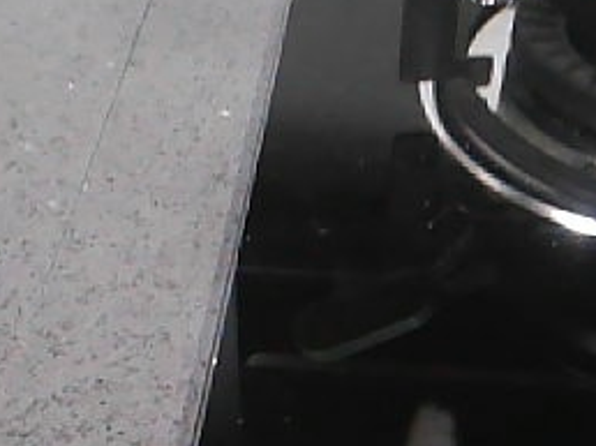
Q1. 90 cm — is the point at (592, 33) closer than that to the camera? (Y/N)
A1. Y.

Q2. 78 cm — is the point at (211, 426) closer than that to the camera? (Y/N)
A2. Y.

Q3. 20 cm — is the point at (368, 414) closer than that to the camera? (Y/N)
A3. N.

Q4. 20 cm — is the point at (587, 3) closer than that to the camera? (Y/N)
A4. N.

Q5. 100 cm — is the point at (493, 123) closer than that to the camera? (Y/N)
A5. Y.

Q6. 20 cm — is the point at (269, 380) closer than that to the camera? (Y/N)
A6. N.

